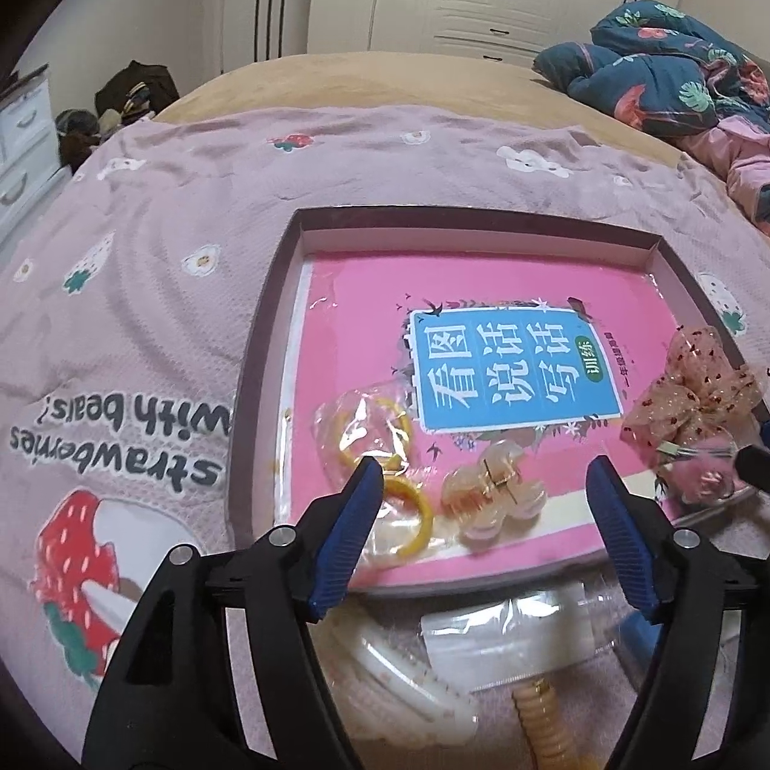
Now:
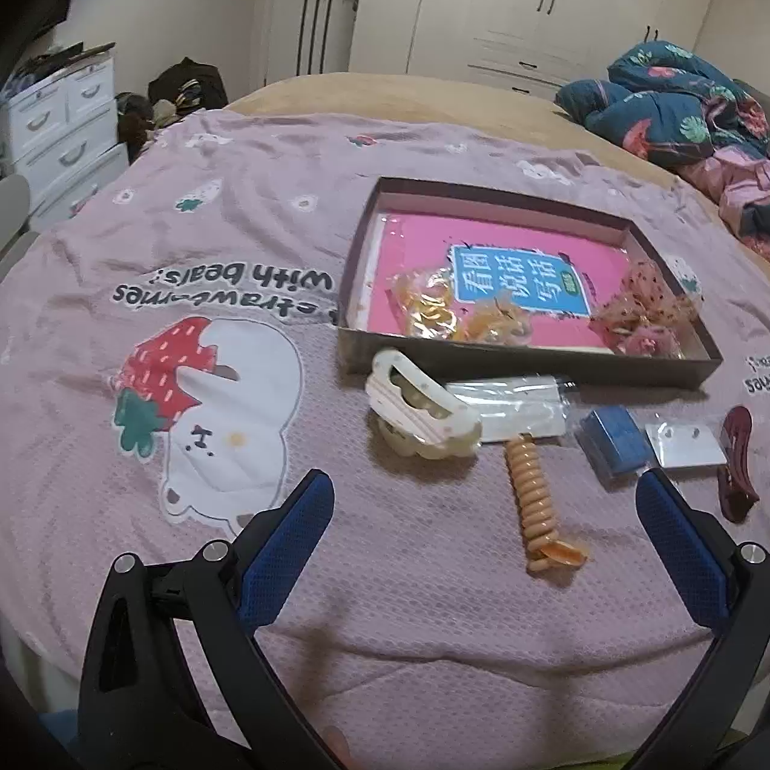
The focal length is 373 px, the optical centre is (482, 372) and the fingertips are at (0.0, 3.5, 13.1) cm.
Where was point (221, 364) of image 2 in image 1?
[124, 575]
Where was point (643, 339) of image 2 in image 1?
[703, 470]
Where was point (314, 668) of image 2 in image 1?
out of view
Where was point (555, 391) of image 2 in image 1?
[582, 607]
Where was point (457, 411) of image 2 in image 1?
[440, 718]
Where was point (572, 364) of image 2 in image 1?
[606, 565]
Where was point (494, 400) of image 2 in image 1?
[493, 646]
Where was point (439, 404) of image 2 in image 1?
[413, 705]
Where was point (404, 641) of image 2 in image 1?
out of view
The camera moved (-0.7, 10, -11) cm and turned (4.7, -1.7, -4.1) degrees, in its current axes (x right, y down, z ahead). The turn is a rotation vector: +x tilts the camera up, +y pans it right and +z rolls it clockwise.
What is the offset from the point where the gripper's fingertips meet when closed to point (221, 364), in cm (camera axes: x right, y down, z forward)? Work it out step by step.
Same point in image 1: (124, 575)
Lens distortion: too large to triangulate
Depth ≈ 20.0 cm
Right of the camera ≈ -17.0 cm
Down from the camera ≈ -0.6 cm
From the fingertips = (right, down, depth) − fingertips = (-17.0, -0.6, 20.0) − (0.0, 3.5, 13.1) = (-17.0, -4.1, 6.9) cm
Would closing now pinch that exact spot? no
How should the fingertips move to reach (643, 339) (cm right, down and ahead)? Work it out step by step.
Same point in image 1: (703, 470)
Lens distortion: too large to triangulate
Depth ≈ 26.7 cm
Right of the camera ≈ 12.3 cm
Down from the camera ≈ -2.6 cm
From the fingertips = (right, down, depth) − fingertips = (12.3, -2.6, 26.7) − (0.0, 3.5, 13.1) = (12.3, -6.1, 13.6) cm
Would closing now pinch that exact spot? no
